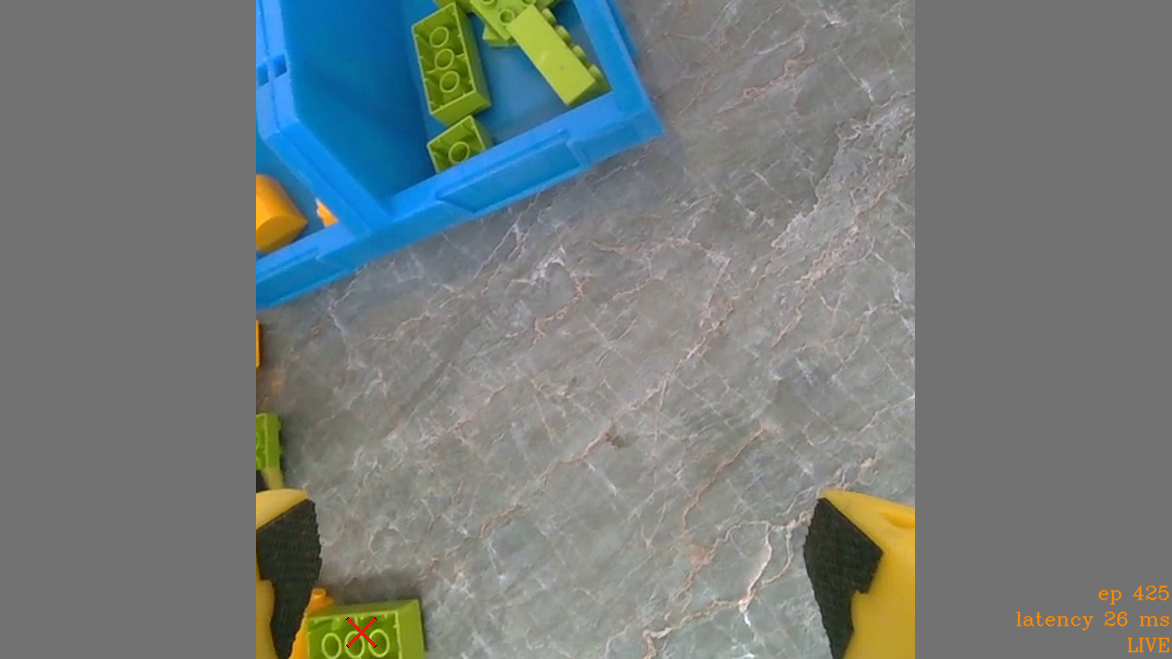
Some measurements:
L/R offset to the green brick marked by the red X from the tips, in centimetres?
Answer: 10.7 to the left
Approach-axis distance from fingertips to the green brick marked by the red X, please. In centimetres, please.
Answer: 13.0
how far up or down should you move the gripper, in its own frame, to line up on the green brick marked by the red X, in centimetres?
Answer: 22.3 down
